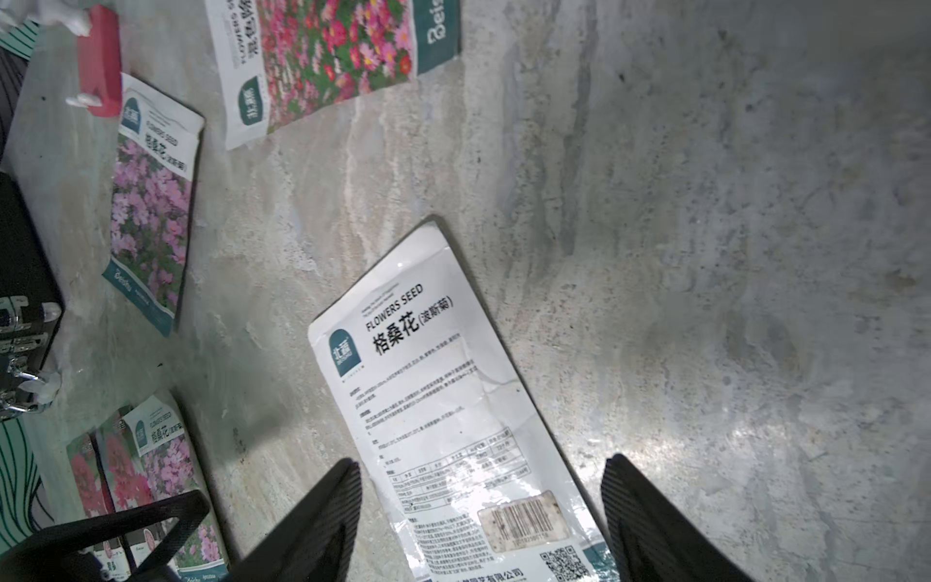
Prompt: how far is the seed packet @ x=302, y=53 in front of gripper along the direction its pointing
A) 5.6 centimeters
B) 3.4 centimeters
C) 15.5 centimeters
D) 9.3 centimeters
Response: C

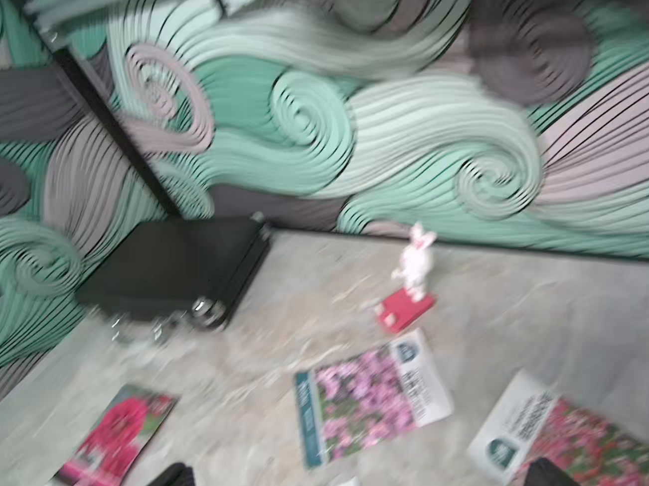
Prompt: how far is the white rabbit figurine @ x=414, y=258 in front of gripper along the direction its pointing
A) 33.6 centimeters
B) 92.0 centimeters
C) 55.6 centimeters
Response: A

